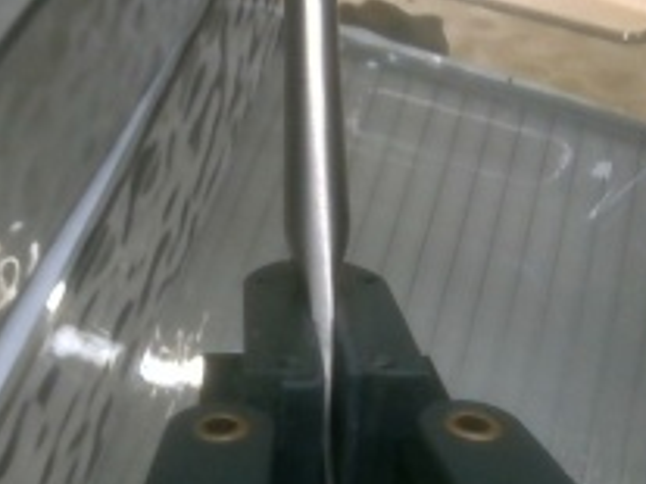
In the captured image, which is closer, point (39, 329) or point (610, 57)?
point (39, 329)

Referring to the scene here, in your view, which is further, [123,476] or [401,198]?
[401,198]

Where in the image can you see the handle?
(313, 95)

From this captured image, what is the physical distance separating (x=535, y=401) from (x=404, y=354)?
13.9cm

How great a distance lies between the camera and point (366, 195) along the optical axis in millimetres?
229

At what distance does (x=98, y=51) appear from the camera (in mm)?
194

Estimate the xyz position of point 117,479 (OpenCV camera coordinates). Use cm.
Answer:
(-5.8, 6.7, 18.4)

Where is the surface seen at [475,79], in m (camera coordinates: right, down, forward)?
(0.054, -0.058, 0.252)

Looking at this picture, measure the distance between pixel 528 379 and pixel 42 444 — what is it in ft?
0.455

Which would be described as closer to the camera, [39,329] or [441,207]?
[39,329]

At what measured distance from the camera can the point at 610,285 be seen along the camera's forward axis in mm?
223

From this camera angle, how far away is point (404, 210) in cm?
22.8

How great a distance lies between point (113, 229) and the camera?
0.474ft

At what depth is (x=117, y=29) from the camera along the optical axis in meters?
0.200

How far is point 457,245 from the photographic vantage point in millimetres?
224

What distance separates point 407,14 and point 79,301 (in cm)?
16.0

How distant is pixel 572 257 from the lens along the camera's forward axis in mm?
226

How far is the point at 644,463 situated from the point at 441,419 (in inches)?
6.16
